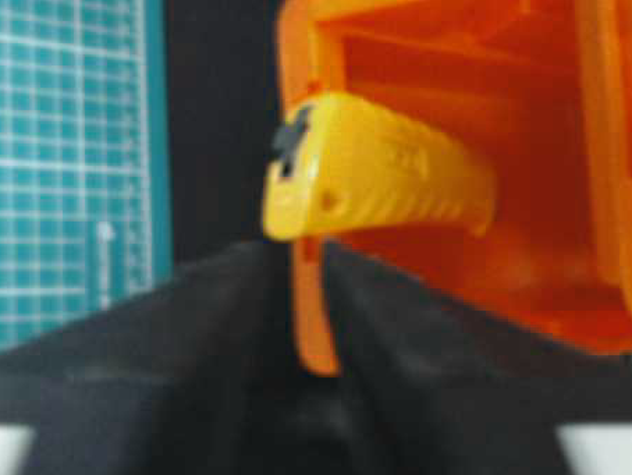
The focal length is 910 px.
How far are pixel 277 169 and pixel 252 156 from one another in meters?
0.197

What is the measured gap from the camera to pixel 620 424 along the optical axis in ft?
0.296

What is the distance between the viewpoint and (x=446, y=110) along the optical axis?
1.021 ft

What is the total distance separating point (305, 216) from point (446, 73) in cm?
11.0

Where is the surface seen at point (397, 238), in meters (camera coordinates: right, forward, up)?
(0.025, 0.281, 0.000)

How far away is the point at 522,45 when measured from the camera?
272 millimetres

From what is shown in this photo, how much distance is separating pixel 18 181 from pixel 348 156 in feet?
0.544

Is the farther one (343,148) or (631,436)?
(343,148)

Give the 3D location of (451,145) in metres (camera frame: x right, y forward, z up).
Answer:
(0.041, 0.273, 0.028)

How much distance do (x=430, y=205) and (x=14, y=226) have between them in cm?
16.2

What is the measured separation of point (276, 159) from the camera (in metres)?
0.209

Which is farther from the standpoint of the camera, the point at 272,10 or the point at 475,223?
the point at 272,10

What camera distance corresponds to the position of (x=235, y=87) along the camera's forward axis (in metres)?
0.399

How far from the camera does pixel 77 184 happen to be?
13.65 inches

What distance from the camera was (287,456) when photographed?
39.2 cm

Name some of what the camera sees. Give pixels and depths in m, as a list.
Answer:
- yellow cutter (376, 183): 0.226 m

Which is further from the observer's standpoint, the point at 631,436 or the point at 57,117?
the point at 57,117

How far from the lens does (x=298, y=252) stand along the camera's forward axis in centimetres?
24.0
